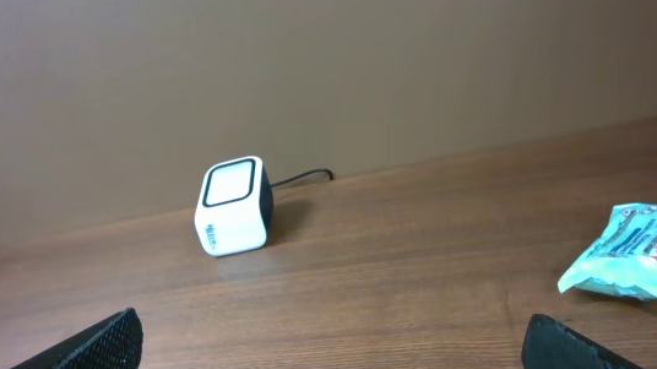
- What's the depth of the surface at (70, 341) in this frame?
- approx. 7.5 centimetres
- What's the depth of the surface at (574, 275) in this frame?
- approx. 30.9 centimetres
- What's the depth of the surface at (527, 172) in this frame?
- approx. 50.8 centimetres
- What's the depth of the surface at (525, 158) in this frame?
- approx. 54.2 centimetres
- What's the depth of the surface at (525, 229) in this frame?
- approx. 40.9 centimetres
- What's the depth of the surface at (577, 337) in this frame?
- approx. 7.6 centimetres
